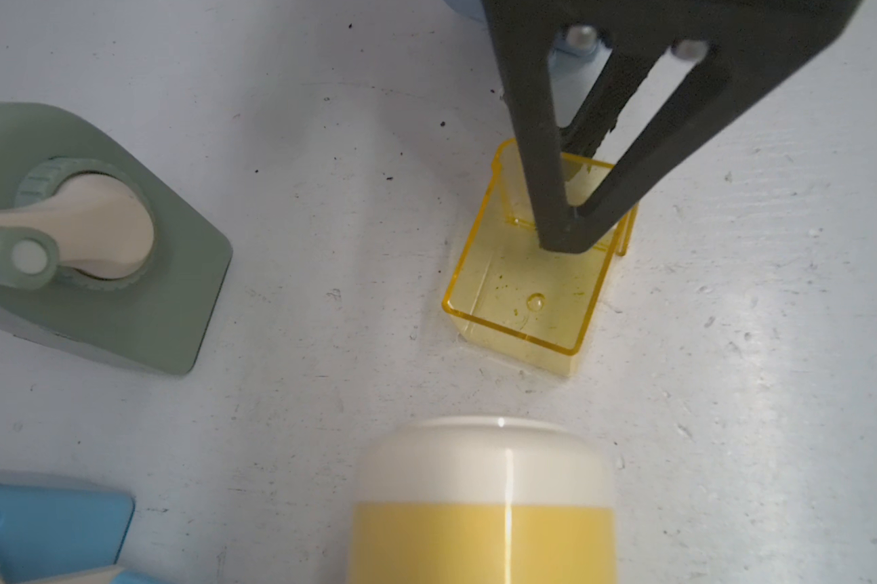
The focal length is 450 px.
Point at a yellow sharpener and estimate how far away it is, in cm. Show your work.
Pixel: (484, 520)
Edge pixels: (347, 571), (617, 571)
Size in the image = 617 - 347 = 270 px
True size: about 4.5 cm
Distance from the camera = focal length * true size / size in the image = 450 * 4.5 / 270 = 7.5 cm
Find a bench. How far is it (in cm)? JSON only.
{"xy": [789, 409], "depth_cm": 14.1}
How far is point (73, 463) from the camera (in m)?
0.179
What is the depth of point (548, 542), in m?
0.070
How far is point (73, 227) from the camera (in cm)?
11.6
